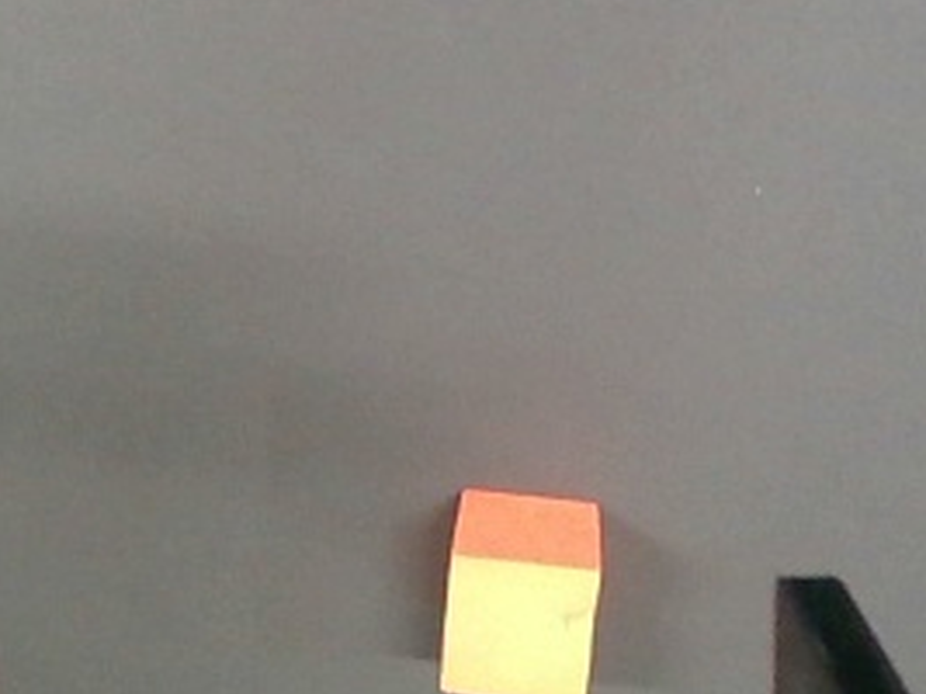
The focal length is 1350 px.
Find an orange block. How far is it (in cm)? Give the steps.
Position in the image: (521, 598)
Opposite edges: (446, 591), (598, 607)
Apparent span = sqrt((598 - 446)^2 + (607 - 591)^2) = 153 px
True span ≈ 6.2 cm
Depth = focal length * true span / apparent span = 1350 * 6.2 / 153 = 54.7 cm
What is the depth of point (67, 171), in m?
0.583
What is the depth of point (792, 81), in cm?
55.0
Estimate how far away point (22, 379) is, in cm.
60.2
